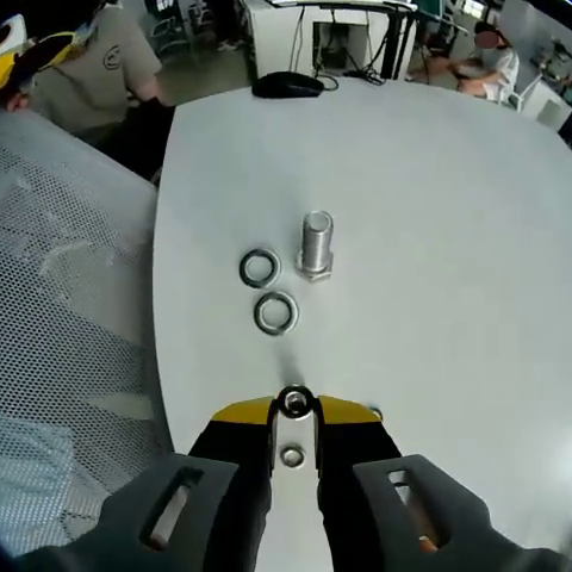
[request] In top-left-origin pixel coordinates, is the y of the black mouse minus the y of the small metal washer at column 297, row 402 negative or positive?
[reply] negative
[request] If a fog effect that thickens with distance were added to this image, which of the small metal washer at column 297, row 402 or the black mouse would look more washed out?
[reply] the black mouse
[request] Would the camera flash's light be stronger by the time it reached the black mouse than at the threaded stud?
[reply] no
